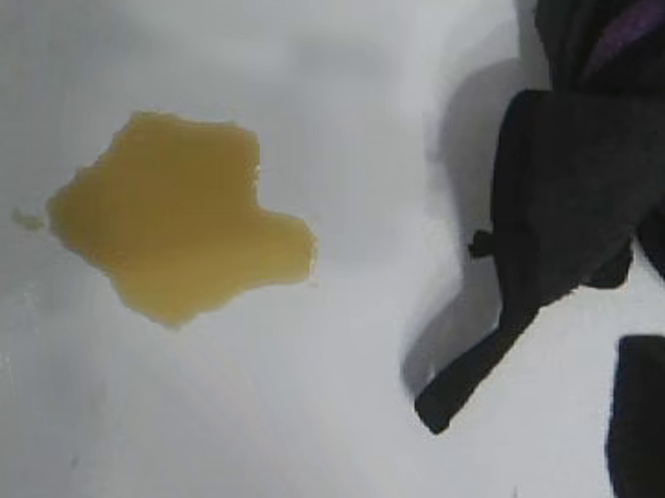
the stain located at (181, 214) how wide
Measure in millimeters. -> Just about 59 millimetres.
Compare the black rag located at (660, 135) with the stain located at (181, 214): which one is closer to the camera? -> The nearer one is the black rag.
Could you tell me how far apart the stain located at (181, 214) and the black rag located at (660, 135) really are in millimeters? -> My estimate is 130 millimetres.
